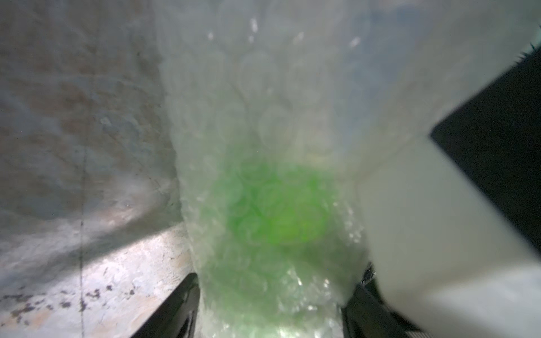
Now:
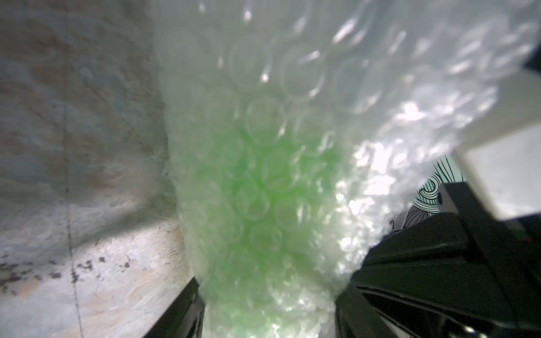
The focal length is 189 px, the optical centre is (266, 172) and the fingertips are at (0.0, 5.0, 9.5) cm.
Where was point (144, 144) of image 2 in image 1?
[152, 179]
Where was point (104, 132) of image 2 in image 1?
[118, 170]
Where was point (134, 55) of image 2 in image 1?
[147, 104]
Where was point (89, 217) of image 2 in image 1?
[100, 247]
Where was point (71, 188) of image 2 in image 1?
[85, 222]
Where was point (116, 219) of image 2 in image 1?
[124, 249]
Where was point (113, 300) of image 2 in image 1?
[116, 328]
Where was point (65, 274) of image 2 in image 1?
[74, 303]
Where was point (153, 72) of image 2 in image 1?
[163, 116]
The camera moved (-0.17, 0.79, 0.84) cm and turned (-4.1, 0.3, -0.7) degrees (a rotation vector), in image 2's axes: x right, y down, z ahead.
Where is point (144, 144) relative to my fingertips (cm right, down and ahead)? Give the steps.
Same point in image 1: (152, 179)
Lens distortion: small, but non-square pixels can throw off triangulation
Depth by eye ≈ 9.0 cm
Right of the camera = (x - centre x) · depth / focal length = (144 - 266) · 9.0 / 189 = -5.8 cm
Down from the camera = (y - centre y) · depth / focal length = (144 - 172) · 9.0 / 189 = -1.3 cm
Offset = (right, down, depth) - fingertips = (-5.8, -1.3, 9.0) - (0.0, 5.0, 9.5) = (-5.8, -6.3, -0.5) cm
Between the fingers? no
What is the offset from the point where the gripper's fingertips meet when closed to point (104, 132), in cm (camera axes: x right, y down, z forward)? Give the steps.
Same point in image 1: (118, 170)
Lens distortion: small, but non-square pixels can throw off triangulation
Depth by eye ≈ 8.0 cm
Right of the camera = (x - centre x) · depth / focal length = (104 - 266) · 8.0 / 189 = -6.9 cm
Down from the camera = (y - centre y) · depth / focal length = (132 - 172) · 8.0 / 189 = -1.7 cm
Offset = (right, down, depth) - fingertips = (-6.9, -1.7, 8.0) - (0.0, 5.0, 9.5) = (-6.9, -6.7, -1.5) cm
Between the fingers? no
